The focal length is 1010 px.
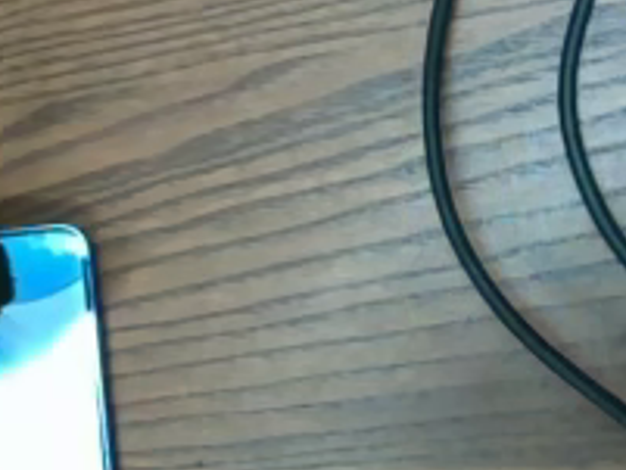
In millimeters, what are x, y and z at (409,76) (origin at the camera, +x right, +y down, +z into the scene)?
(26, -44, 292)

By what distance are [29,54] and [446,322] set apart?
0.158 m

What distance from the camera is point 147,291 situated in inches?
12.23

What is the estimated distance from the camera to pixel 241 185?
30.3 cm

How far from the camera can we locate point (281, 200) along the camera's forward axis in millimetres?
300

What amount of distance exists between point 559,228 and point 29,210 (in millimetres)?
163

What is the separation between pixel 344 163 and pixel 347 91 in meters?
0.021

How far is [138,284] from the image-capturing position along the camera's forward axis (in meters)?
0.312

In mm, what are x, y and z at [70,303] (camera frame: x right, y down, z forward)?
(-76, 21, 308)

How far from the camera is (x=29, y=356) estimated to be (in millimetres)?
311

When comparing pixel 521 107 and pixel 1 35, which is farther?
pixel 1 35

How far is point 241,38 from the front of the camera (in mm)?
305

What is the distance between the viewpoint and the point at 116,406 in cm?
31.2

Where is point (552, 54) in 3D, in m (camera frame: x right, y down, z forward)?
(0.063, -0.048, 0.282)

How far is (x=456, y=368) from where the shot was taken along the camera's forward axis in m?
0.286

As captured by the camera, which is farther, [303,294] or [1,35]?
[1,35]

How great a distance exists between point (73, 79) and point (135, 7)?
3.0cm

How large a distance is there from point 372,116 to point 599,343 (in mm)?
88

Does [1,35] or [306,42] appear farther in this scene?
[1,35]

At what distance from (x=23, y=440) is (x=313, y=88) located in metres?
0.142

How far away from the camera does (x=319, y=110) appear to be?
0.978 ft
